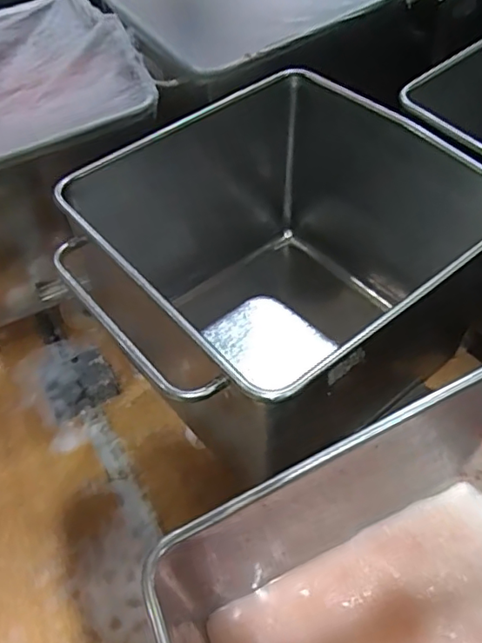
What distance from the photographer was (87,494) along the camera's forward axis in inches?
49.64

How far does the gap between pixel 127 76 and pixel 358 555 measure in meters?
1.097

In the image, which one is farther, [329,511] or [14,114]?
[14,114]

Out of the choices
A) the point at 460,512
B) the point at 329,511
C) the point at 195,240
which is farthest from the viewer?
the point at 195,240

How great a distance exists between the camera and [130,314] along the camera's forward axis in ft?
3.899

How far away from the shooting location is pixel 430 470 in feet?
3.241

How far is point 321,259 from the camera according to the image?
148.4cm

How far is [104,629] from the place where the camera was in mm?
1130

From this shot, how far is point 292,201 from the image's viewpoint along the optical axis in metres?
1.453

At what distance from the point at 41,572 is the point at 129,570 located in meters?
0.189

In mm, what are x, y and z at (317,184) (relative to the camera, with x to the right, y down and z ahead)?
(185, -331, 1402)

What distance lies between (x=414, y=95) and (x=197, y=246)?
1.850ft

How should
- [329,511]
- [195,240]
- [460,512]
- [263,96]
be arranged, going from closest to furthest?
[329,511], [460,512], [263,96], [195,240]

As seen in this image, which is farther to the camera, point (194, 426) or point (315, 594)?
point (194, 426)

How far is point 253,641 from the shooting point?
0.943 meters

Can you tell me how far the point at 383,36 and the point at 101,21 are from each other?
2.264ft

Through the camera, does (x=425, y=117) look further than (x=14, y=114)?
No

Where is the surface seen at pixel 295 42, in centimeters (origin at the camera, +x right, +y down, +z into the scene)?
(12.1, -62.1, 130.6)

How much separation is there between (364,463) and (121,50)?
1.051 m

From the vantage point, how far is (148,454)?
51.03 inches

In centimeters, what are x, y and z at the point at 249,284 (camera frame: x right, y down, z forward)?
(2.1, -9.3, 145.6)

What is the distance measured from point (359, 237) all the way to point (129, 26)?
0.717m

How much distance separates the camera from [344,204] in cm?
139.1
